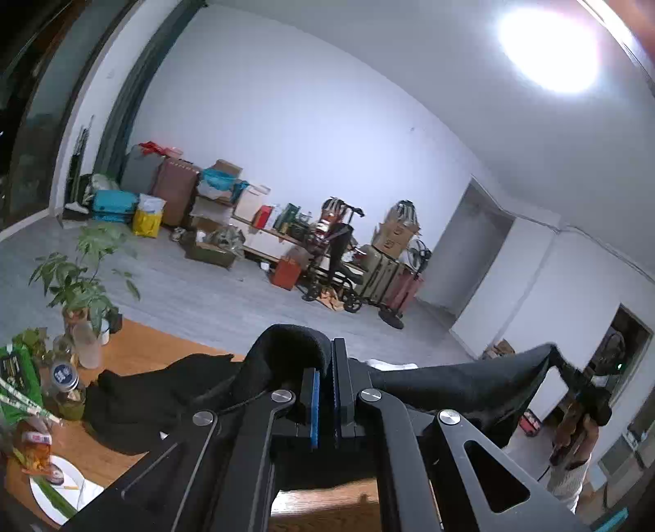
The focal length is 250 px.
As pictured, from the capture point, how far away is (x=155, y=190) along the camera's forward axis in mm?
2007

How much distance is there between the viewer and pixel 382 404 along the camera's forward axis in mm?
73

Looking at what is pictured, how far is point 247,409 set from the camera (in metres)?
0.070

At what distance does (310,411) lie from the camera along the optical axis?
0.074 m

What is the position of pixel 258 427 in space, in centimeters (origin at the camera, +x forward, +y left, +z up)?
(6.2, 2.0, -4.3)

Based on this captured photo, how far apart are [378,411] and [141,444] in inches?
23.06

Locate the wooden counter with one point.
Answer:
[135,352]

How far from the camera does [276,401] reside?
2.95 inches

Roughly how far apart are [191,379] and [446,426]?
69.6 centimetres

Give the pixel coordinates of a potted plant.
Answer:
(82, 274)

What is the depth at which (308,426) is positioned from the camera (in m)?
0.069

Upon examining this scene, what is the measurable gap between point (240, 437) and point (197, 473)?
18 mm

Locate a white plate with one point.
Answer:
(45, 503)

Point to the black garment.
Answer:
(459,383)

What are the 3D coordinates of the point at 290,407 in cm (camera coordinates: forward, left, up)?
(7.5, 1.1, -4.3)

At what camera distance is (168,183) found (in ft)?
6.680

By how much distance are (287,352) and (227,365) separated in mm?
712

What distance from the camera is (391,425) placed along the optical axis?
6.3cm
